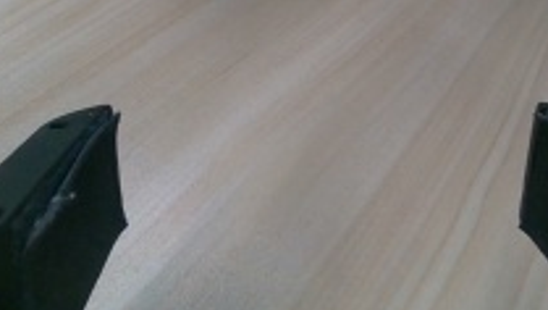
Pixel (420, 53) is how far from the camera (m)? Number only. 0.20
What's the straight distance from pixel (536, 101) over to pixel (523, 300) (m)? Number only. 0.08
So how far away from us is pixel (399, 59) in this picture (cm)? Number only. 20
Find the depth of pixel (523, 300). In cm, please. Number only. 15
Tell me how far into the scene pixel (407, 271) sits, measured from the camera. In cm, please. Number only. 15
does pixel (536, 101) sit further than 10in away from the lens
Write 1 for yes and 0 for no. 0
